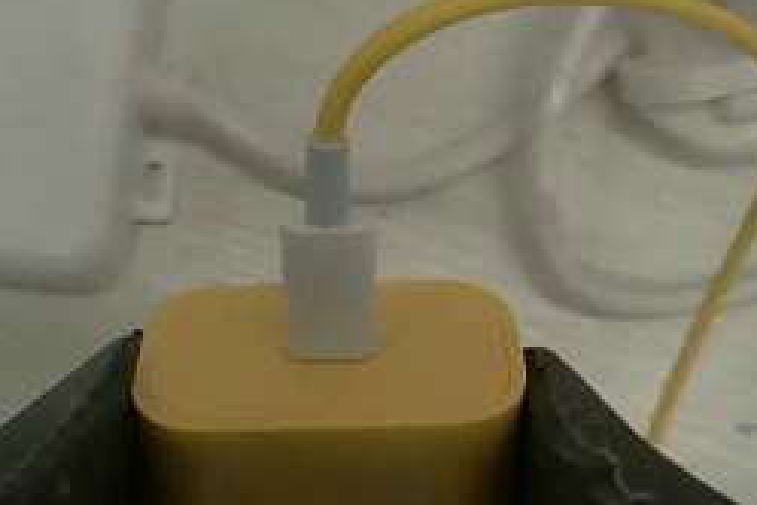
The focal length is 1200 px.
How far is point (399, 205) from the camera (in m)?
0.247
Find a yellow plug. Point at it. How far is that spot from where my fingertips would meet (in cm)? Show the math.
Where the fingertips would meet: at (336, 376), depth ~ 14.9 cm
Yellow plug: at (329, 497), depth ~ 12.6 cm
Ahead = object depth - fingertip depth = 12.6 - 14.9 = -2.3 cm
Right of the fingertips ~ 0.0 cm
Down from the fingertips ~ 1.0 cm
Distance = sqrt(ahead**2 + right**2 + down**2) = sqrt((-2.3)**2 + 0.0**2 + 1.0**2) = 2.5 cm
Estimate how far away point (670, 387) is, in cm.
24.6
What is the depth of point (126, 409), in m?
0.126
